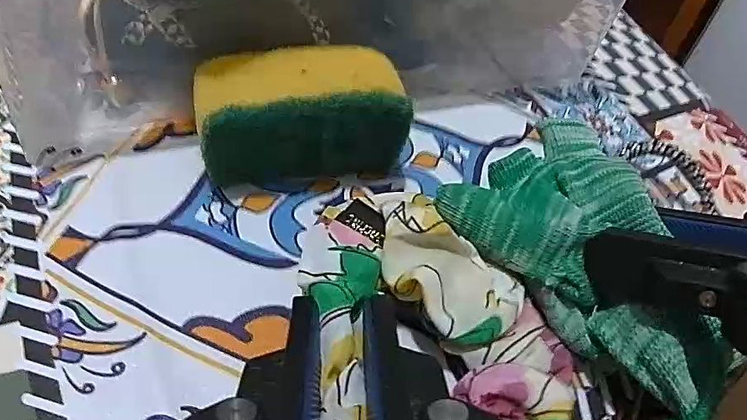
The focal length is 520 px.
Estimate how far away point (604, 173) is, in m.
0.142
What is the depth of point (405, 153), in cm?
18.4
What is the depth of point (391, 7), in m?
0.164
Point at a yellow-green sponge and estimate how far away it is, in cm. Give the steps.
Location: (303, 110)
Endpoints: (196, 124), (413, 104)
Span in the image = √((413 − 196)² + (124 − 104)²) = 218 px
Real span ≈ 6.3 cm
Depth = focal length × real span / span in the image = 520 × 6.3 / 218 = 15.0 cm
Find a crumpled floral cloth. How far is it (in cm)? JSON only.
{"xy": [428, 277], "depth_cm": 12.7}
